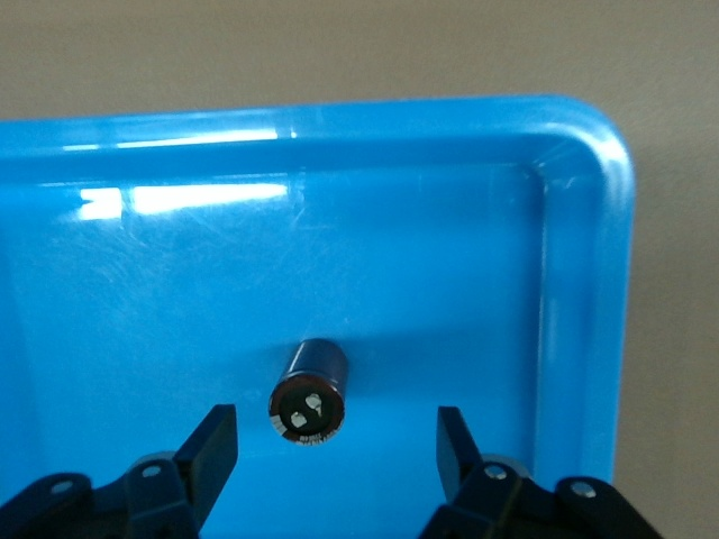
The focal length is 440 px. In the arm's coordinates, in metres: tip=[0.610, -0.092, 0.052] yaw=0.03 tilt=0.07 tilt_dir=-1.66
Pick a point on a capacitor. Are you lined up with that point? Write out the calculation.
Capacitor: pixel (309, 391)
Going straight down, the gripper lands at: (336, 435)
Gap right in the picture ~ -0.009 m
Gap up in the picture ~ 0.017 m
Picture right, in the arm's axes = (cos(yaw), sin(yaw)) = (cos(0.03), sin(0.03)) = (1.000, 0.030)
Picture up, in the arm's axes = (-sin(yaw), cos(yaw)) = (-0.030, 1.000)
Move = gap right * picture right + gap up * picture up = -0.009 * (1.000, 0.030) + 0.017 * (-0.030, 1.000) = (-0.010, 0.017) m
Target = tip + move = (0.610, -0.092) + (-0.010, 0.017) = (0.600, -0.075) m
Length of the move = sqrt((-0.010)**2 + 0.017**2) = 0.01972 m
Lined up (within 0.02 m)? 0.01972 < 0.02, so yes
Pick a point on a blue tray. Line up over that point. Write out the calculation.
Blue tray: pixel (449, 225)
Going straight down, the gripper lands at: (336, 435)
Gap right in the picture ~ 0.051 m
Gap up in the picture ~ 0.076 m
Picture right, in the arm's axes = (cos(yaw), sin(yaw)) = (cos(0.03), sin(0.03)) = (1.000, 0.030)
Picture up, in the arm's axes = (-sin(yaw), cos(yaw)) = (-0.030, 1.000)
Move = gap right * picture right + gap up * picture up = 0.051 * (1.000, 0.030) + 0.076 * (-0.030, 1.000) = (0.049, 0.078) m
Target = tip + move = (0.610, -0.092) + (0.049, 0.078) = (0.659, -0.014) m
Length of the move = sqrt(0.049**2 + 0.078**2) = 0.092 m
Lined up before moving (within 0.02 m)? 0.092 >= 0.02, so no
